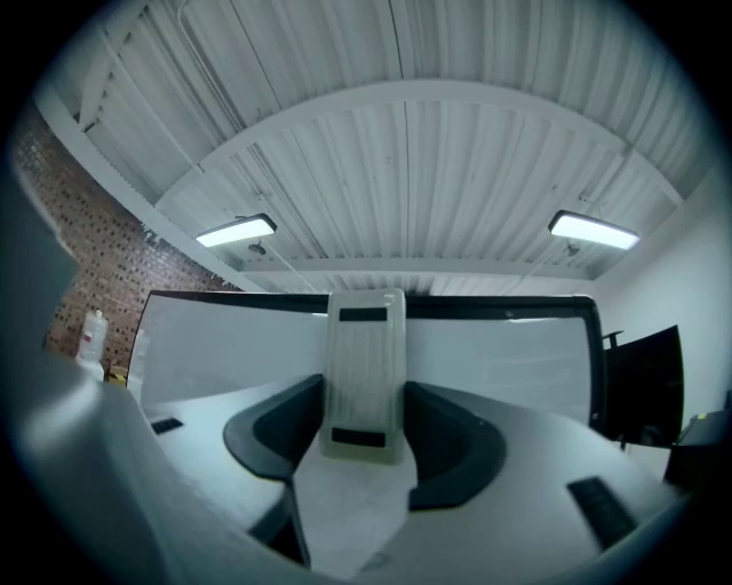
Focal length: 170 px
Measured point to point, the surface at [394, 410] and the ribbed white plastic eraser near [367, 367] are 1.2 inches apart.
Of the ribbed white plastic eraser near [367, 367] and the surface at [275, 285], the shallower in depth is the ribbed white plastic eraser near [367, 367].
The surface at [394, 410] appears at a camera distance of 3.6 inches.
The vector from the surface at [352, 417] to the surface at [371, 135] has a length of 53.6 inches.
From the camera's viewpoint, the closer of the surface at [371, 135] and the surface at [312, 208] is the surface at [371, 135].
